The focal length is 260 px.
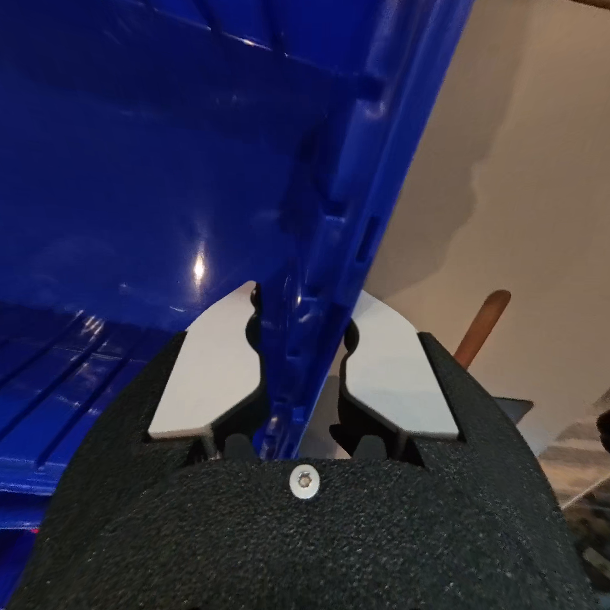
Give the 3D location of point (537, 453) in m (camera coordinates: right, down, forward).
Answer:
(0.292, 0.187, 0.322)

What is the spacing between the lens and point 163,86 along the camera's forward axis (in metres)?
0.137

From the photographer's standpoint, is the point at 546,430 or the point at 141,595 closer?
the point at 141,595

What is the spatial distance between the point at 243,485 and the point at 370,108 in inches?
3.71

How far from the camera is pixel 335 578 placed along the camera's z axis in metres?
0.038

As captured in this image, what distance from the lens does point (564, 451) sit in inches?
64.96

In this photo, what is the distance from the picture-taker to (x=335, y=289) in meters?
0.094

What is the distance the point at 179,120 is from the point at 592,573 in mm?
3920

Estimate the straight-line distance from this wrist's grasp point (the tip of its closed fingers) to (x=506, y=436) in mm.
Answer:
104

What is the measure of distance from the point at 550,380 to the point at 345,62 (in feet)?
1.073

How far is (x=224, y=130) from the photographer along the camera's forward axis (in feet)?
0.484

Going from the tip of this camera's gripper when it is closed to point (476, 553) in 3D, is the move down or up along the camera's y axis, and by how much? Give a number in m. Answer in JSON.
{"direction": "down", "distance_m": 0.049}

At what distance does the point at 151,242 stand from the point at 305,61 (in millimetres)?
143

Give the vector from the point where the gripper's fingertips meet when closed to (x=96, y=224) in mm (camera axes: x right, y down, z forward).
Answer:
(-140, -45, 30)

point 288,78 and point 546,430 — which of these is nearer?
point 288,78

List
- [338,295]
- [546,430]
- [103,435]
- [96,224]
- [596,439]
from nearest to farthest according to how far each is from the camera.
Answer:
[103,435] → [338,295] → [96,224] → [546,430] → [596,439]

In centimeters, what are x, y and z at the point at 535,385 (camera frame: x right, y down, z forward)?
(23.5, 8.2, 26.1)

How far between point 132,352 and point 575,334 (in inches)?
15.58

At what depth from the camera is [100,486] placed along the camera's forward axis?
0.168 ft

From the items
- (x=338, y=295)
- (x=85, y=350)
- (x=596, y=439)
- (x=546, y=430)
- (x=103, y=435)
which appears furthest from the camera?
(x=596, y=439)

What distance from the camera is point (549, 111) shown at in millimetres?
147

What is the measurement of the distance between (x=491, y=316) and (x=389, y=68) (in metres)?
0.218

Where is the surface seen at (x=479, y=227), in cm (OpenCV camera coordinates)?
(12.3, -5.5, 18.0)

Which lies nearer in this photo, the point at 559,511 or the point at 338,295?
the point at 559,511

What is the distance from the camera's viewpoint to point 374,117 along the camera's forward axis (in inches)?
2.74

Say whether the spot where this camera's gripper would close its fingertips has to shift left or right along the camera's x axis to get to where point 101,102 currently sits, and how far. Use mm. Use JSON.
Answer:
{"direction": "left", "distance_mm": 110}

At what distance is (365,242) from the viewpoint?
8.4 cm
